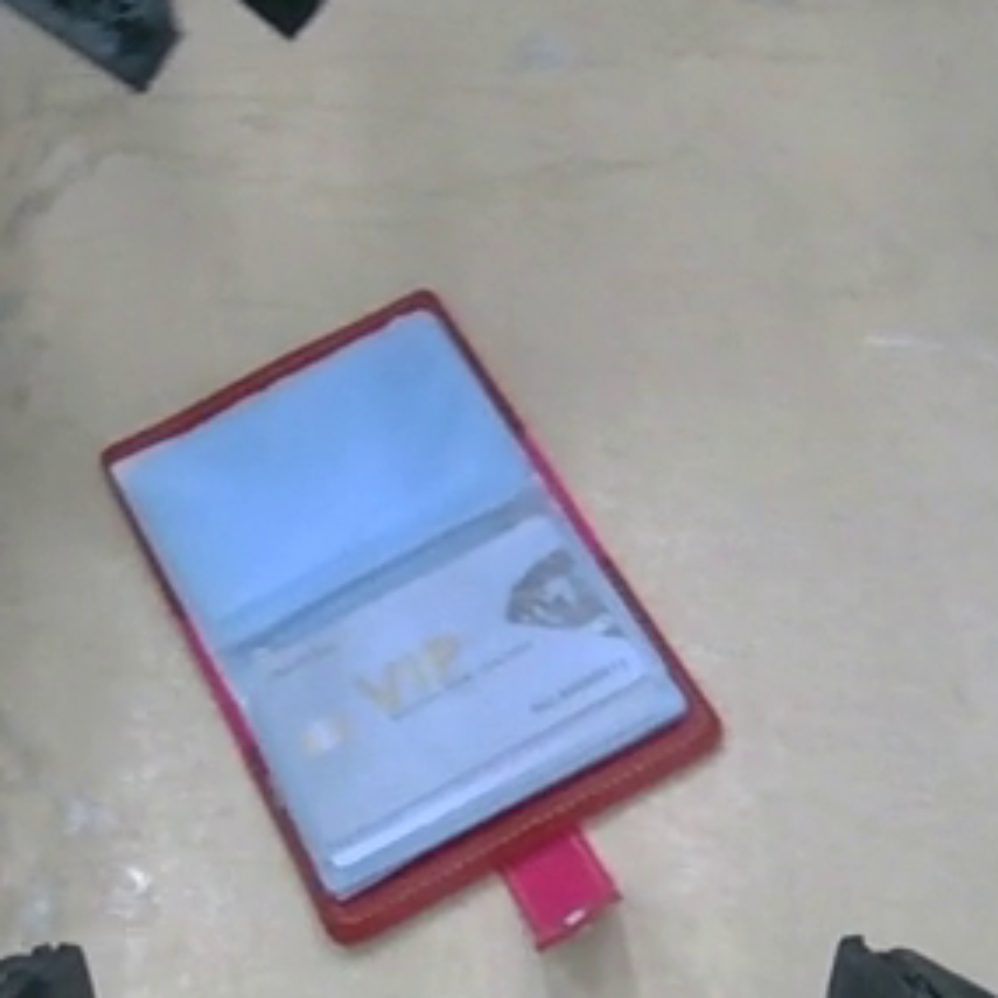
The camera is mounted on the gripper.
What's the span of the pale grey-white credit card along its longest direction (centimetres)?
9.2
What's the camera depth reading for the pale grey-white credit card (centimetres)?
36.6
